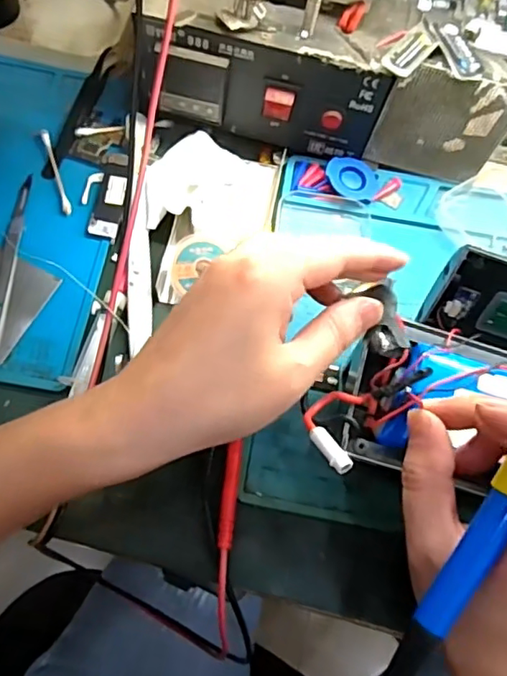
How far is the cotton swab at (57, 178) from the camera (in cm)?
38.9
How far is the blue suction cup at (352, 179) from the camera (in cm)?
39.2
